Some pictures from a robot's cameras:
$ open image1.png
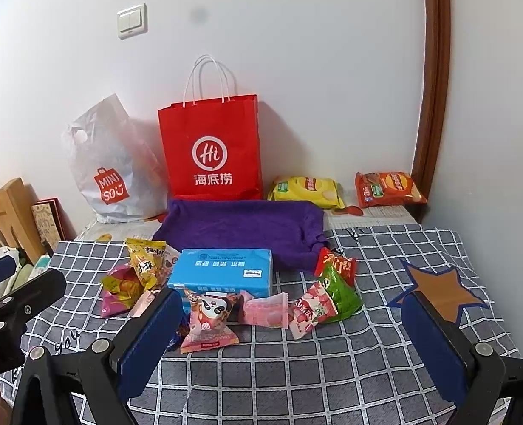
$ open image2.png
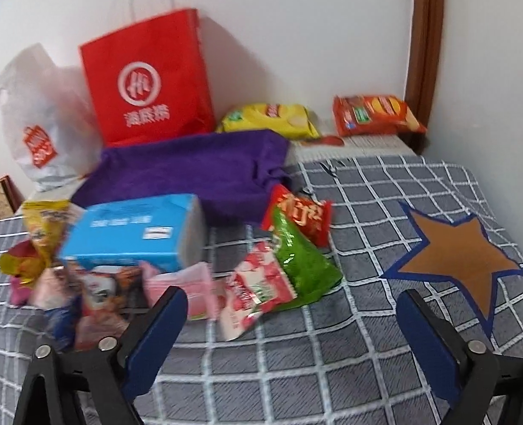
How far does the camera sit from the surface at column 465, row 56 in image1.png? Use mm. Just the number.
393

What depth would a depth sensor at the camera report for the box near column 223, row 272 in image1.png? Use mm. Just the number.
379

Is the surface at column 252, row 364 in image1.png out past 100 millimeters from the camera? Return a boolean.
True

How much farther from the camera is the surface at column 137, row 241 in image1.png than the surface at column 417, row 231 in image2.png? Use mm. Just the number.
142

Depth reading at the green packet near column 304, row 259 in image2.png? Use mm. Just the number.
204

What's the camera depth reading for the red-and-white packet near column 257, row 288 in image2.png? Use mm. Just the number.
202

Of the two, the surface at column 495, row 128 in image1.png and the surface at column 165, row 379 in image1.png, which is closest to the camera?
surface at column 165, row 379 in image1.png

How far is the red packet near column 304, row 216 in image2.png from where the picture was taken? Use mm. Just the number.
260

